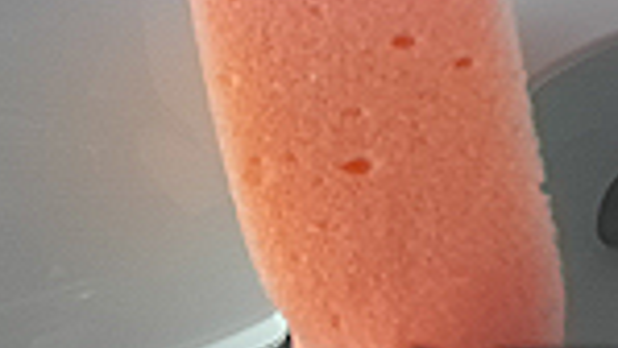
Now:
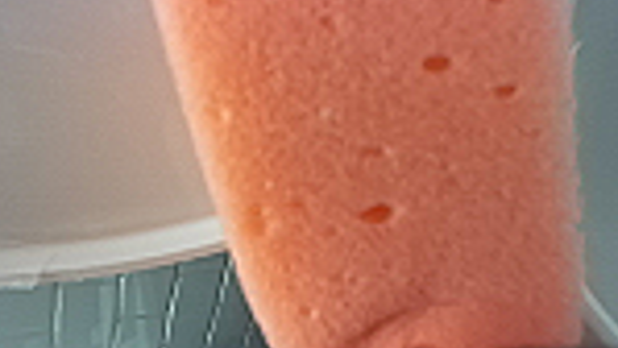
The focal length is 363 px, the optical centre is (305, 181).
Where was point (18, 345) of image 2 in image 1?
out of view
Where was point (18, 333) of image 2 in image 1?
out of view
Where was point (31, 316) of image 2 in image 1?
out of view
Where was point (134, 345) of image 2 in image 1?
out of view
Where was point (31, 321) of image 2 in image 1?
out of view
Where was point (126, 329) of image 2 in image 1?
out of view
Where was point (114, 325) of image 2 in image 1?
out of view
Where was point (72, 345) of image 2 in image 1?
out of view
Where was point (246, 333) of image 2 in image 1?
out of view
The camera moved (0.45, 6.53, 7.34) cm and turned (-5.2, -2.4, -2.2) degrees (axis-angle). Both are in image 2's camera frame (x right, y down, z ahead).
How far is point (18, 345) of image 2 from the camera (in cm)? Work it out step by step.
Match in image 1: out of view, so can't triangulate
Depth by eye ~ 53.3 cm
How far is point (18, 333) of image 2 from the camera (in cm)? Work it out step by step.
Match in image 1: out of view, so can't triangulate
Depth by eye ~ 52.4 cm
